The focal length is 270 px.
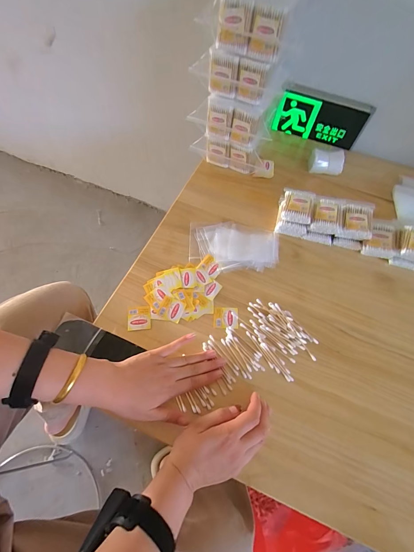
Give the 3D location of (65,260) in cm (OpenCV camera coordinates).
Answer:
(-57.1, -6.3, 110.8)

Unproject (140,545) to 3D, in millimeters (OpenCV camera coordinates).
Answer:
(-65, 260, 266)

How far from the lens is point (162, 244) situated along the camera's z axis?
56.3 cm

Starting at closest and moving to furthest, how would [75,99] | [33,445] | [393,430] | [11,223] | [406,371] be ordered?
[393,430] < [406,371] < [33,445] < [75,99] < [11,223]

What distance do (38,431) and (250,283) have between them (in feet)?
2.54

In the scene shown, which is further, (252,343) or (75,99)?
(75,99)

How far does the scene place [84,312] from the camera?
53.2 centimetres

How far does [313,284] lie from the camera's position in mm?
526

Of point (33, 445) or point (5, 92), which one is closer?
point (33, 445)

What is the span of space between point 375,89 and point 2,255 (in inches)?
53.35

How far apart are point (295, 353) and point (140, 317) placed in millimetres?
272

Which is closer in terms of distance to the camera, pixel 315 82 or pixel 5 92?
pixel 315 82

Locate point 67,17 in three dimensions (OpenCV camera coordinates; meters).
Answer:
(-0.364, -0.677, 0.718)

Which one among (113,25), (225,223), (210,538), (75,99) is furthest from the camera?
(75,99)

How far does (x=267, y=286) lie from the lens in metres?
0.52

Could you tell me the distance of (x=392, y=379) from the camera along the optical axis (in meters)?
0.44

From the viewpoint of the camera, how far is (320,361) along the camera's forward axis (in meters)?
0.45

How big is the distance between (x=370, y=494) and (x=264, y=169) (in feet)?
2.01

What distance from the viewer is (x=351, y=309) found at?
50.3 centimetres

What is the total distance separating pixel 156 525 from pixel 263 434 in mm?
158

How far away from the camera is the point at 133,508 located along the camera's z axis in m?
0.30

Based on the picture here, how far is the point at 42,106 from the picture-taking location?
112.7cm

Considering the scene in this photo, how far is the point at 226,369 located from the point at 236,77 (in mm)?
527
